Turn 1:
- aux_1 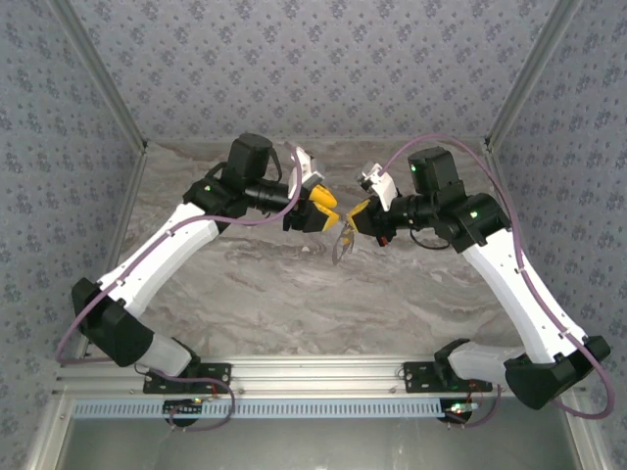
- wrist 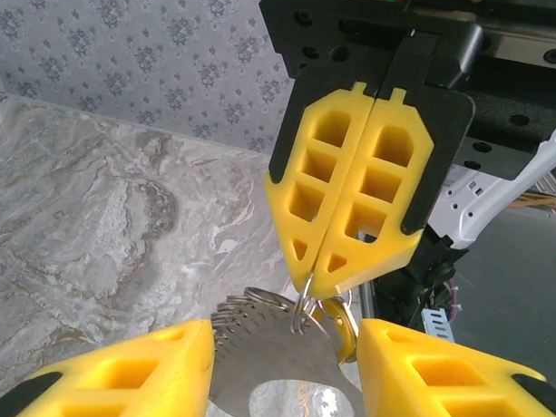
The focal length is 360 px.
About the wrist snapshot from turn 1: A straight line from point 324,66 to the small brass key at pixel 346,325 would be 8.5 centimetres long.
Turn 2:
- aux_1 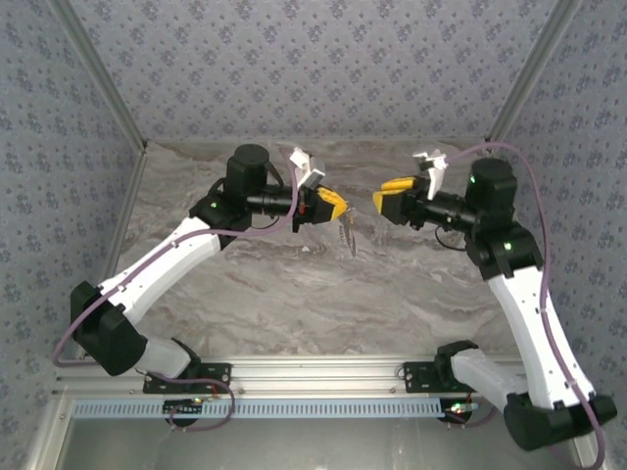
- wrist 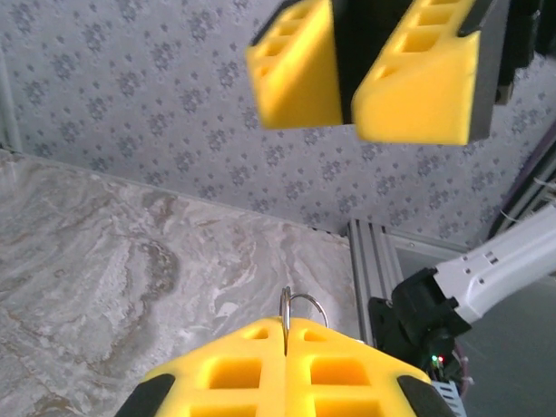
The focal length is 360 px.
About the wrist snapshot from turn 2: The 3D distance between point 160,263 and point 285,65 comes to 47.2 centimetres.
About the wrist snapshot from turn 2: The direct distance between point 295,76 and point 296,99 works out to 0.9 centimetres.
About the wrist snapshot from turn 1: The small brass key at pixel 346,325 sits 11.9 centimetres from the camera.
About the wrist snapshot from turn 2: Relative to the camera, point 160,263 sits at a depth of 54.3 centimetres.
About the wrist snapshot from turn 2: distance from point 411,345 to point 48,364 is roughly 42.3 centimetres
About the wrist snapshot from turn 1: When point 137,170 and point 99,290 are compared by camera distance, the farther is point 137,170.
